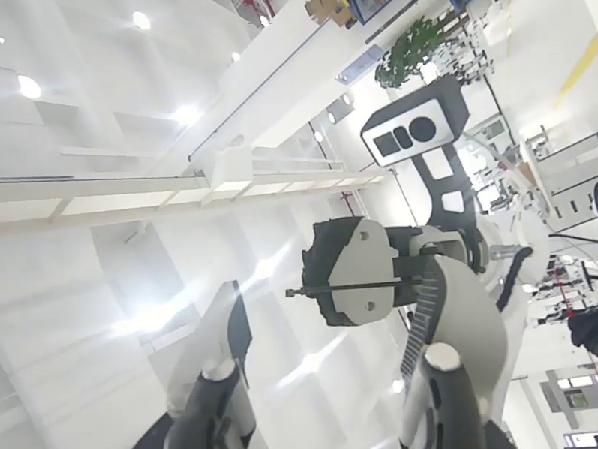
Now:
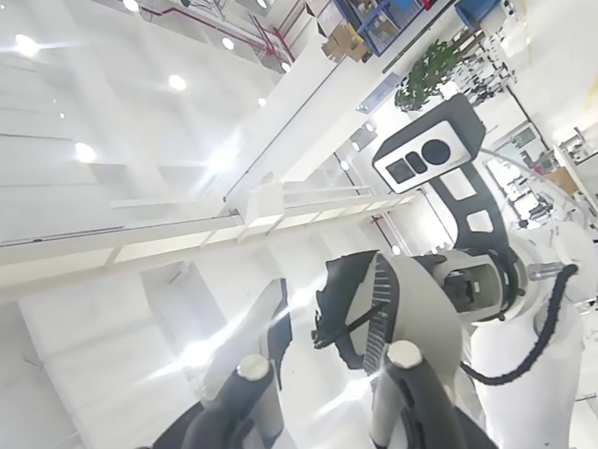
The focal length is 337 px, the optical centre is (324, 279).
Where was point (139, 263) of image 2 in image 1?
[90, 219]
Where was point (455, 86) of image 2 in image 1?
[435, 68]
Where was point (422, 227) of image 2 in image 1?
[390, 207]
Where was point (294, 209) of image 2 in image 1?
[263, 177]
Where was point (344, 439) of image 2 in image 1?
[297, 408]
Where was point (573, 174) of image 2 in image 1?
[534, 170]
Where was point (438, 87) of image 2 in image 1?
[419, 66]
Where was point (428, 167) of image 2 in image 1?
[413, 143]
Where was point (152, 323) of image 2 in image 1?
[103, 284]
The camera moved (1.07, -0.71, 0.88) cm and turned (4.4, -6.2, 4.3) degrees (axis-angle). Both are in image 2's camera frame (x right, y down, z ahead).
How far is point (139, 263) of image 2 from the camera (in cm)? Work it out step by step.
In image 1: (90, 219)
Lens distortion: small
Corrected for the turn = (90, 219) rotated by (-4.4, 6.2, -4.3) degrees = (140, 263)
Disparity in x = 140 - 139 = 1 px, too small to triangulate
Depth by eye ≈ 472.5 cm
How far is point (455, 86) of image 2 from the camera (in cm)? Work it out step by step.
In image 1: (435, 68)
Lens distortion: small
Corrected for the turn = (435, 68) rotated by (-4.4, 6.2, -4.3) degrees = (456, 86)
Disparity in x = 456 - 455 = 1 px, too small to triangulate
Depth by eye ≈ 555.6 cm
